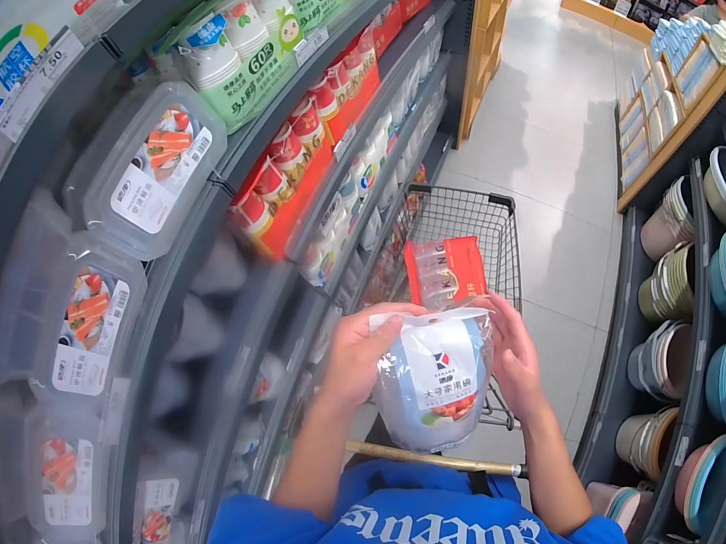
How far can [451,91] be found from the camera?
1564mm

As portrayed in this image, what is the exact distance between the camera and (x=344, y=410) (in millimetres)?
361

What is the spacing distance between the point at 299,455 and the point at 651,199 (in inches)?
80.43

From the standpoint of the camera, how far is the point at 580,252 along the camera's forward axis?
1666 millimetres

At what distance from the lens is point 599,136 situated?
1.991 m

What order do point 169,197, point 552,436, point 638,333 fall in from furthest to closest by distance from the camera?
1. point 638,333
2. point 169,197
3. point 552,436

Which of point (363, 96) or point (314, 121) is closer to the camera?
point (314, 121)

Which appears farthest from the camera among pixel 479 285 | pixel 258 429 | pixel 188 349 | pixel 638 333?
pixel 638 333

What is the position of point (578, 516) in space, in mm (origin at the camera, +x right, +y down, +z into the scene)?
(280, 329, 299)

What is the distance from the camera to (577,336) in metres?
1.545

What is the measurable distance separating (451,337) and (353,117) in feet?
2.105

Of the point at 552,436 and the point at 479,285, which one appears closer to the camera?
the point at 552,436

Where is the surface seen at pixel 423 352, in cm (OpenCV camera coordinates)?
(6.4, 8.7, 35.5)

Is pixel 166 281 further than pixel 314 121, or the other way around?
pixel 314 121

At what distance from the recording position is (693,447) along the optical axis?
619 mm

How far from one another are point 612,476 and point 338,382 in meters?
1.758

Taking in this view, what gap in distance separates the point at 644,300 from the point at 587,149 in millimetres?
1314

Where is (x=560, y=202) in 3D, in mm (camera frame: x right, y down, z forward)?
(1165, -452, 1782)

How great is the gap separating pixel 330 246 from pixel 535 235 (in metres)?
1.352

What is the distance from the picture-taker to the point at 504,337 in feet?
1.361

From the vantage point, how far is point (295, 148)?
629mm

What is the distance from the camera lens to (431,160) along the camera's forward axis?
178.9 centimetres

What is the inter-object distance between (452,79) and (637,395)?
1.878 meters
